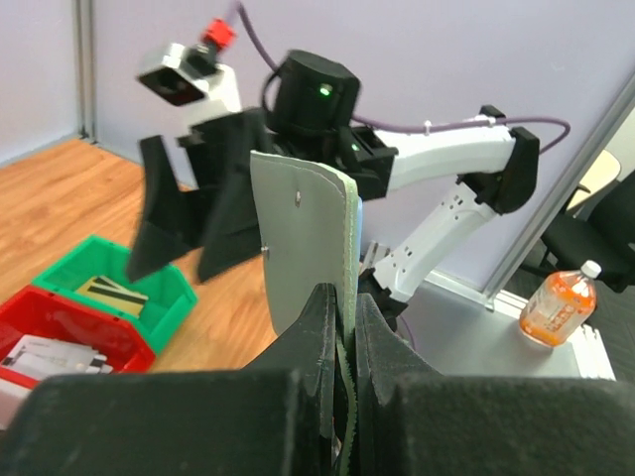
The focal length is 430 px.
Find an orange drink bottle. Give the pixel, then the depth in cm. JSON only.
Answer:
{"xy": [558, 307], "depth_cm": 81.7}

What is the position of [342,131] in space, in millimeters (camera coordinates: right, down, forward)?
(24, -100, 404)

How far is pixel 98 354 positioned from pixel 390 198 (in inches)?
24.30

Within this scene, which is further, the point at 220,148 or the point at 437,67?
the point at 437,67

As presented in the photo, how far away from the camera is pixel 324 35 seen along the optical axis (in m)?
0.797

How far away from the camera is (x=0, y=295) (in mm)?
641

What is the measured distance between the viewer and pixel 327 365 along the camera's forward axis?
8.2cm

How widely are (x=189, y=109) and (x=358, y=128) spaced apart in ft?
0.608

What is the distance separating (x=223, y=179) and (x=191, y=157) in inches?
1.58

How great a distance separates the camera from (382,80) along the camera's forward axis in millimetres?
804

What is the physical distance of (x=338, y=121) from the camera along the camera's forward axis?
1.299 feet

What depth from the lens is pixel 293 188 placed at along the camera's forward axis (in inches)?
6.29

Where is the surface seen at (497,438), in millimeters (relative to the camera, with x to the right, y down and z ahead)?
(13, 15, 30)

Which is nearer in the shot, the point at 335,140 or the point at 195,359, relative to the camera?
the point at 335,140

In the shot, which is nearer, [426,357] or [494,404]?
[494,404]

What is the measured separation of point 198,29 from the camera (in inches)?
34.00

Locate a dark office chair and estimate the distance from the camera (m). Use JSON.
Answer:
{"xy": [617, 238], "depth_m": 2.277}

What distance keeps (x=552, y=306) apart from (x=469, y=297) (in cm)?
17.4

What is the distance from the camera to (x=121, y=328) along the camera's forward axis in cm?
56.6
